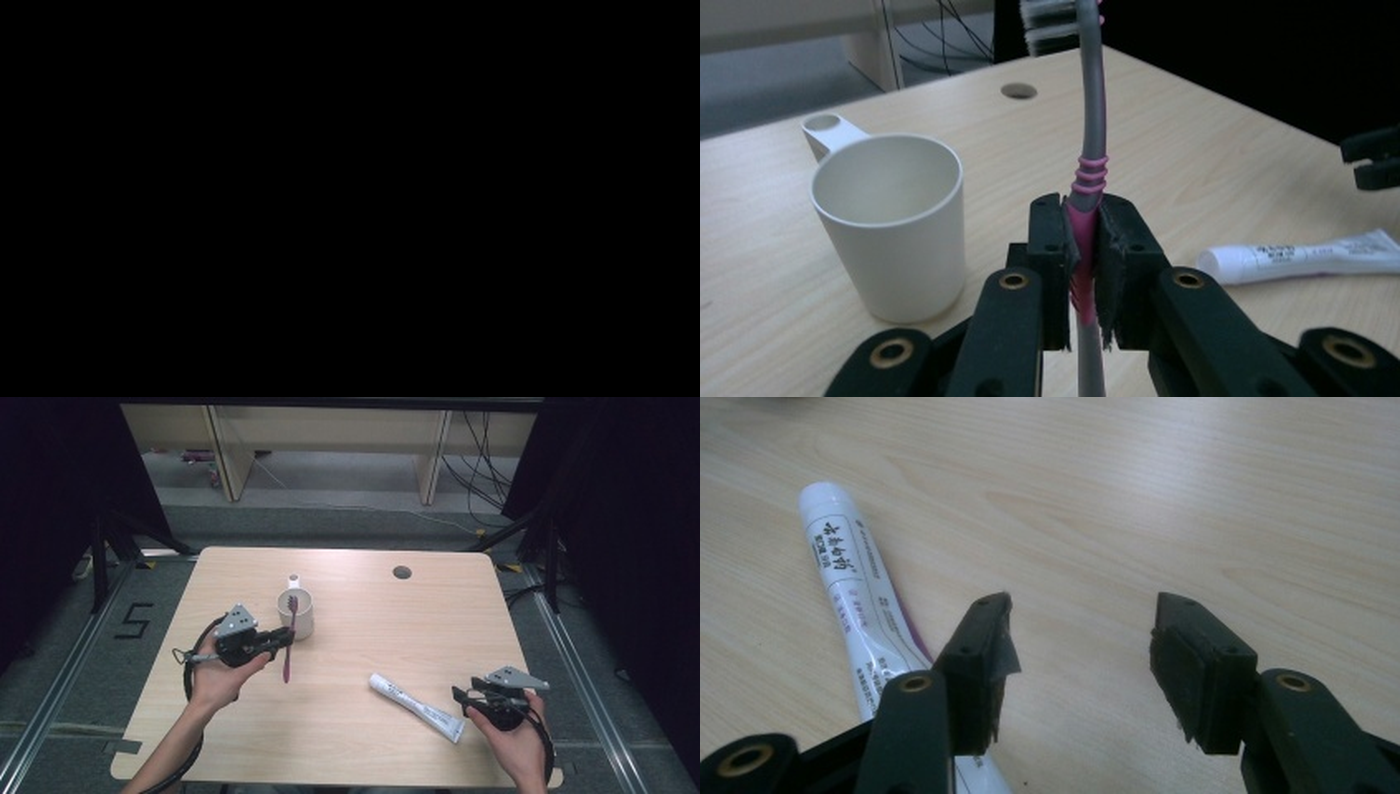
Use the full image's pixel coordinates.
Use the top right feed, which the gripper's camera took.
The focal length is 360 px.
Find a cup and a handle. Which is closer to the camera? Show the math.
Cup: pixel (891, 230), depth ≈ 16.5 cm
Handle: pixel (1081, 240), depth ≈ 9.6 cm
Compare the depths: 9.6 < 16.5
Closer: handle
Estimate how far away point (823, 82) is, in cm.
171.5
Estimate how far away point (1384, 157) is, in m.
0.32
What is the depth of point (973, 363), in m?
0.05
